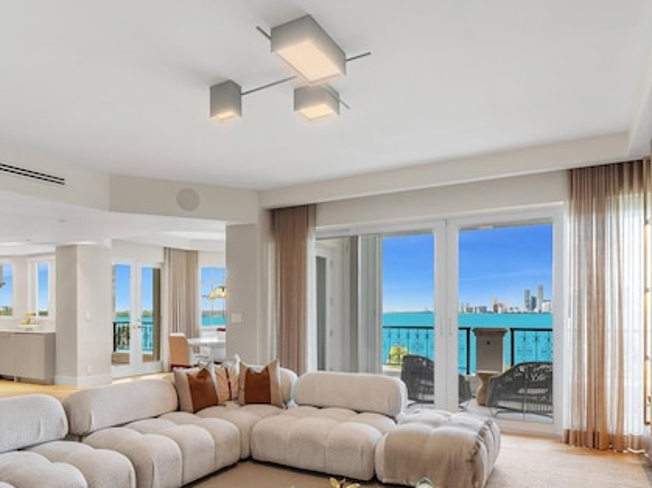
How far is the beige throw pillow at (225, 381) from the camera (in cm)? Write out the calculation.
Edges: (219, 363), (225, 404)
Real span: about 38.0 cm
Apparent span = sqrt((225 - 219)^2 + (404 - 363)^2) = 41 px
Focal length: about 500 px
Distance from the camera = focal length * real span / apparent span = 500 * 38.0 / 41 = 463.4 cm
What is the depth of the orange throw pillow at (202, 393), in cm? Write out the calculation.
Edges: (199, 368), (208, 408)
Real span: about 35.1 cm
Apparent span = sqrt((208 - 199)^2 + (408 - 368)^2) = 41 px
Distance from the camera = focal length * real span / apparent span = 500 * 35.1 / 41 = 428.0 cm
